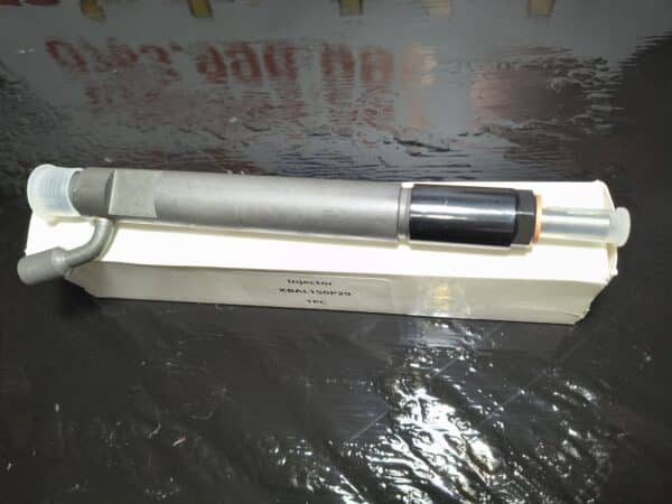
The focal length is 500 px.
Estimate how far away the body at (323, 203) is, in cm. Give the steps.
Opposite edges: (28, 185), (610, 225)
Actual size ≈ 23.1 cm
Size in pixels = √((610 - 28)² + (225 - 185)²) = 583 px
Depth = focal length · actual size / size in pixels = 500 · 23.1 / 583 = 19.8 cm
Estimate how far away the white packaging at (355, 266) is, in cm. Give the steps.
Opposite edges: (23, 250), (617, 250)
Actual size ≈ 27.1 cm
Size in pixels = 617 - 23 = 594 px
Depth = focal length · actual size / size in pixels = 500 · 27.1 / 594 = 22.8 cm
